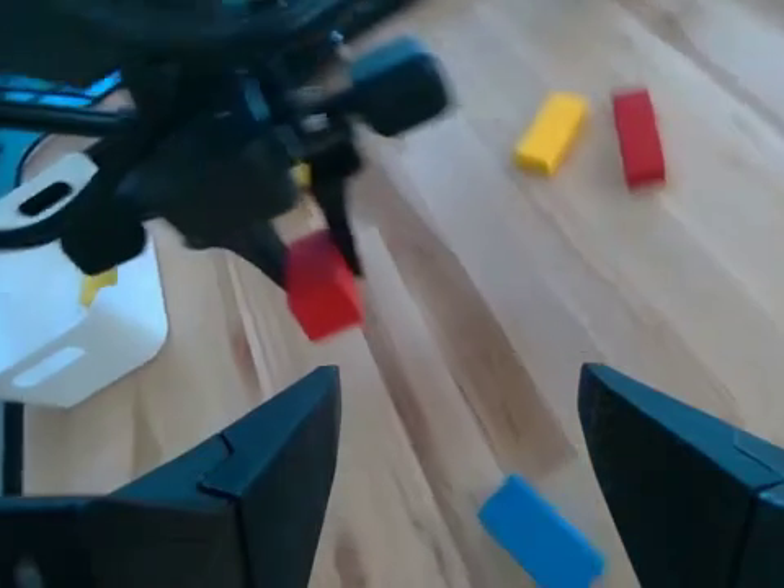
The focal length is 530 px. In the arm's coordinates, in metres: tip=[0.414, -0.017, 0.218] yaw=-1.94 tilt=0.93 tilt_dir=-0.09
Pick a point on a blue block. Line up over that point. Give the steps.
Blue block: pixel (547, 546)
Going straight down, the gripper lands at: (576, 518)
Error right in the image: about -0.013 m
Error up in the image: about -0.016 m
Image right, in the arm's axes = (cos(yaw), sin(yaw)) = (cos(-1.94), sin(-1.94)) = (-0.361, -0.933)
Image up, in the arm's axes = (-sin(yaw), cos(yaw)) = (0.933, -0.361)
Move = error right * image right + error up * image up = -0.013 * (-0.361, -0.933) + (-0.016) * (0.933, -0.361) = (-0.010, 0.018) m
Target = tip + move = (0.414, -0.017) + (-0.010, 0.018) = (0.404, 0.001) m
Distance to move = sqrt((-0.010)^2 + 0.018^2) = 0.021 m
Lined up already (within 0.02 m)? 0.021 >= 0.02, so no
